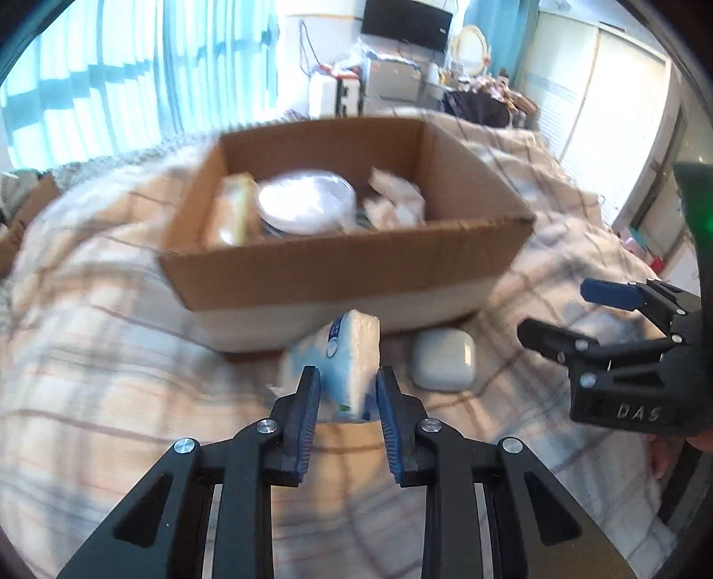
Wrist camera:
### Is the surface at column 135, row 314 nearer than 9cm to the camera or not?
no

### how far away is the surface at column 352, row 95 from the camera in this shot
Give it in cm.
~138.0cm

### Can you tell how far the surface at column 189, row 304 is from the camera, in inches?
~5.0in

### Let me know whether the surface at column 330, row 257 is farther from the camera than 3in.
yes

